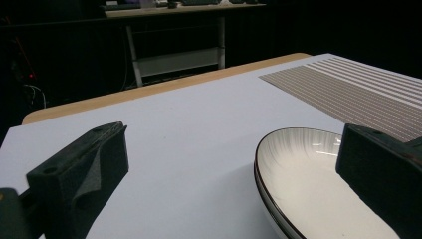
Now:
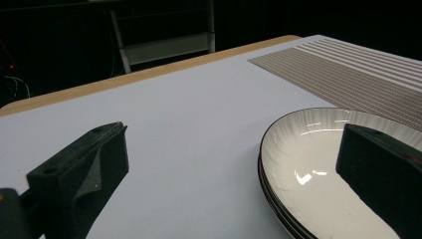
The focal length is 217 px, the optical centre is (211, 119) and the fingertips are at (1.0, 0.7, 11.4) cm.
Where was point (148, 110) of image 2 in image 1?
[162, 122]
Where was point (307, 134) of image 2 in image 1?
[303, 153]
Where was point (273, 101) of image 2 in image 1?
[282, 117]
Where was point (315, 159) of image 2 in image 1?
[310, 177]
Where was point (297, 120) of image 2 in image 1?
[295, 137]
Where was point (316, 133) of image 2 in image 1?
[314, 154]
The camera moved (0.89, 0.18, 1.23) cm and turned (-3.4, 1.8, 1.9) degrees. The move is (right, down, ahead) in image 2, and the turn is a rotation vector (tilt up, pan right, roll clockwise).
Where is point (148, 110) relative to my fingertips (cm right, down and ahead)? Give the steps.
Match in image 1: (162, 122)
Lens distortion: small
With the camera's turn undone = (162, 122) rotated by (3.4, -1.8, -1.9) degrees = (155, 111)
Shift in x = 155 − 148 = 7 px, too small to triangulate
Estimated depth ≈ 35.1 cm
Right of the camera ≈ -10.1 cm
Down from the camera ≈ -1.6 cm
Offset = (right, down, depth) − fingertips = (-10.1, -1.6, 35.1) − (1.0, 0.7, 11.4) = (-11.1, -2.3, 23.7) cm
If I closed now, would that point be between the fingertips? no
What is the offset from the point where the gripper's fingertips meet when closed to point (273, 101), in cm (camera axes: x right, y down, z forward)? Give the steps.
Match in image 1: (282, 117)
Lens distortion: small
With the camera's turn undone = (282, 117) rotated by (3.4, -1.8, -1.9) degrees = (274, 102)
Shift in x = 274 − 273 = 1 px, too small to triangulate
Estimated depth ≈ 36.0 cm
Right of the camera = (x − centre x) × depth / focal length = (273 − 211) × 36.0 / 217 = 10.3 cm
Down from the camera = (y − centre y) × depth / focal length = (101 − 119) × 36.0 / 217 = -3.0 cm
Offset = (right, down, depth) − fingertips = (10.3, -3.0, 36.0) − (1.0, 0.7, 11.4) = (9.3, -3.7, 24.6) cm
If I closed now, would that point be between the fingertips? no
